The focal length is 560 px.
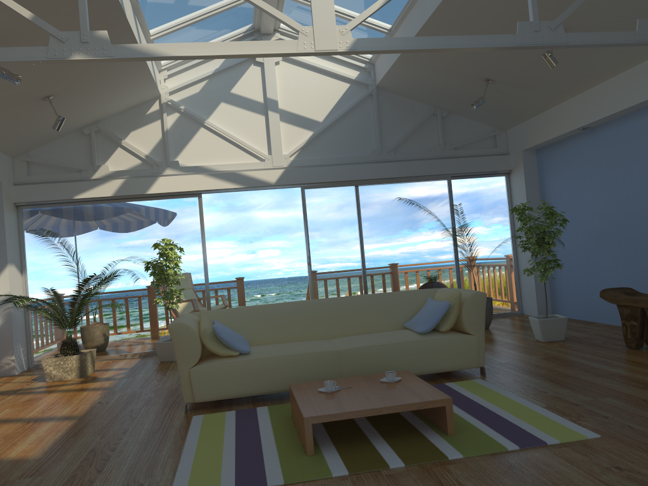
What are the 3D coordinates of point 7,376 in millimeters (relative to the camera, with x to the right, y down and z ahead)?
(-3574, 1503, 6333)

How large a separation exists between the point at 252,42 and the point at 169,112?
4.16m

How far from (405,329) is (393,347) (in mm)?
694

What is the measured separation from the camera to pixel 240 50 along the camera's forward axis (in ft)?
10.8

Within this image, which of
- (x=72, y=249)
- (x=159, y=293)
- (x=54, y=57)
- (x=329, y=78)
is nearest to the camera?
(x=54, y=57)

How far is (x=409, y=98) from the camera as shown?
7620 mm

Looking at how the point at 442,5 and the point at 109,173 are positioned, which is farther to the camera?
the point at 109,173

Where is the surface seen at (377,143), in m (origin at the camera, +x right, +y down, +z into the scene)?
(0.71, -1.32, 7.50)

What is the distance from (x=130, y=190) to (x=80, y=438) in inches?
154

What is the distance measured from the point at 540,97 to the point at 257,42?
432 centimetres

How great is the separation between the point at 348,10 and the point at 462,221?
315 centimetres

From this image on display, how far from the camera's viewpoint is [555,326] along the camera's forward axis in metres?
5.47

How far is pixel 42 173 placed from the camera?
270 inches

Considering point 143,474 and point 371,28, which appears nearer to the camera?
point 143,474

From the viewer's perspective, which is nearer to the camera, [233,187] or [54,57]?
[54,57]

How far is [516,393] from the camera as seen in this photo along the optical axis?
3.75 metres

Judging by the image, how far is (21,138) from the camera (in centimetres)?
634

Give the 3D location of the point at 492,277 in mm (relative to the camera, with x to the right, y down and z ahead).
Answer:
(2315, 475, 7733)

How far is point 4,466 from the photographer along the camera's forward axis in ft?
10.4

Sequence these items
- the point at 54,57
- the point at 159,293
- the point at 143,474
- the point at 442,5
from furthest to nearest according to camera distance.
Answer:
1. the point at 159,293
2. the point at 442,5
3. the point at 54,57
4. the point at 143,474

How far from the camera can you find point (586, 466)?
96.8 inches

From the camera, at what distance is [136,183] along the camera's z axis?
22.8 feet

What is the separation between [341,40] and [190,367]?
244 centimetres
